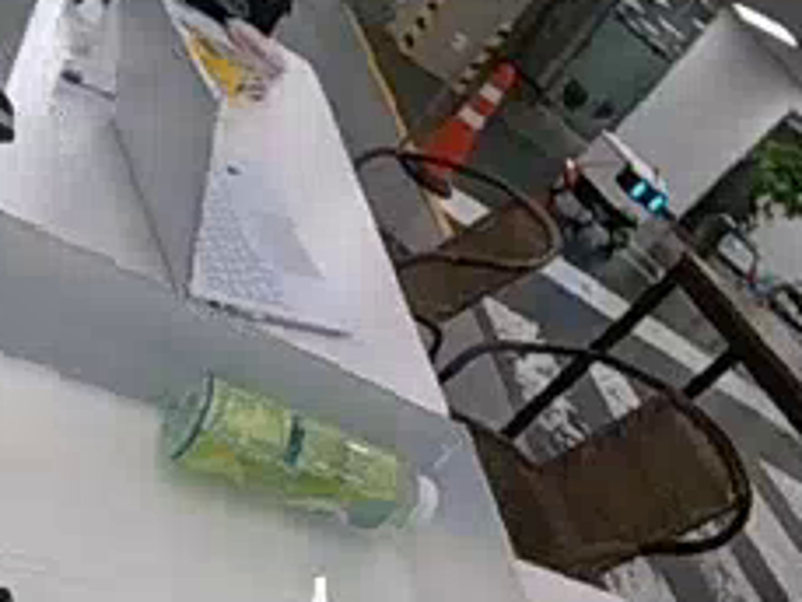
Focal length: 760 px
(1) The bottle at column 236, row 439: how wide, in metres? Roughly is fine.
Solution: 0.05 metres
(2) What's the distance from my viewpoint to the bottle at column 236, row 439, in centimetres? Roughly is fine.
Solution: 42 centimetres
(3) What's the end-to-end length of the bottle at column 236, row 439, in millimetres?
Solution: 183 millimetres
